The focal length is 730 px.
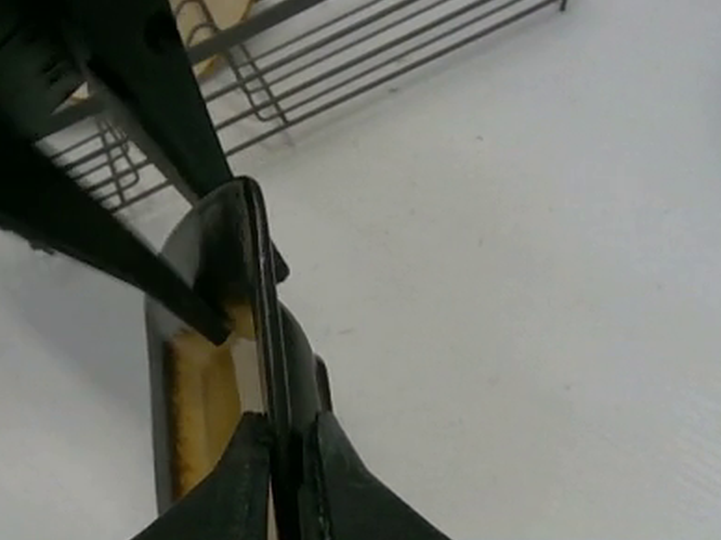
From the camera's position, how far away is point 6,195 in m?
0.144

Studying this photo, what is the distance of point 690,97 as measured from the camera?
41.5cm

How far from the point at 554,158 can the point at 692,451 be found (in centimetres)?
17.2

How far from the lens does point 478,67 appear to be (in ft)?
1.513

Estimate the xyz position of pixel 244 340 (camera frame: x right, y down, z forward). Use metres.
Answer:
(-0.032, 0.020, 0.201)

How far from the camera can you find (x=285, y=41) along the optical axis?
511 mm

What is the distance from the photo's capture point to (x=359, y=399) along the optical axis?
0.351 m

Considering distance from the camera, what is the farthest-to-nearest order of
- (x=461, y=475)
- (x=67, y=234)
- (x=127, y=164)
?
(x=127, y=164), (x=461, y=475), (x=67, y=234)

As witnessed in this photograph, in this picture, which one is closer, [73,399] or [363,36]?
[73,399]

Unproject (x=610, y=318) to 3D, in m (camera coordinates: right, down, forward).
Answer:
(0.116, 0.023, 0.351)

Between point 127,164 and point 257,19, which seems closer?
point 257,19

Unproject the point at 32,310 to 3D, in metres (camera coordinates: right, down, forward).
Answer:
(-0.197, 0.024, 0.424)

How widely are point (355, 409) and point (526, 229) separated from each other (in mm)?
130

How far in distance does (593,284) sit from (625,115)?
0.111 metres

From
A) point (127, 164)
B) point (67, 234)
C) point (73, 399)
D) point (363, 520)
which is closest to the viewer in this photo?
point (363, 520)

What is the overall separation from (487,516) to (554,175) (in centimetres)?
18.9

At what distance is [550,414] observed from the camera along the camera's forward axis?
1.081 feet

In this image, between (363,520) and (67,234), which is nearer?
(363,520)

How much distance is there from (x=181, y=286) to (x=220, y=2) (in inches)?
13.53

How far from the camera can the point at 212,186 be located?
18.2cm

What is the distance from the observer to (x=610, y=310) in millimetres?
353

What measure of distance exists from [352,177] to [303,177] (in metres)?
0.030

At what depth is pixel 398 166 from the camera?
0.430 m
